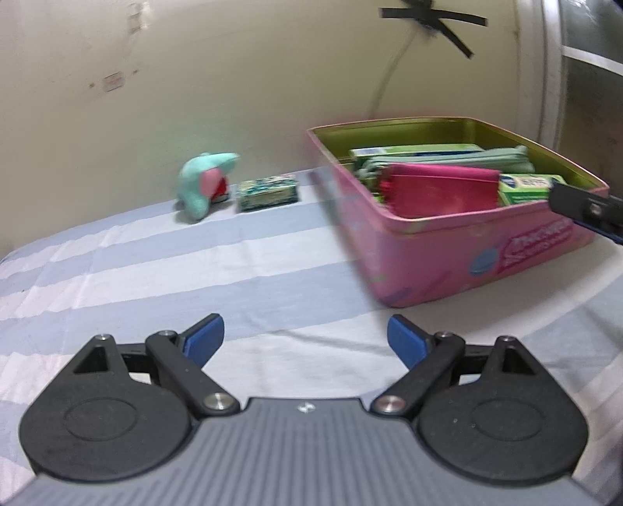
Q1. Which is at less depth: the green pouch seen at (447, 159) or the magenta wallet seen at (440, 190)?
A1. The magenta wallet

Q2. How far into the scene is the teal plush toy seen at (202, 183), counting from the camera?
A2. 33.7 cm

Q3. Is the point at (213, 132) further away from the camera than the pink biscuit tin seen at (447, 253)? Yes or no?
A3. Yes

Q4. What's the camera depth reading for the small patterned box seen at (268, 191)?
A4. 34.5 cm

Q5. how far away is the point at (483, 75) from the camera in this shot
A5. 40.2 cm

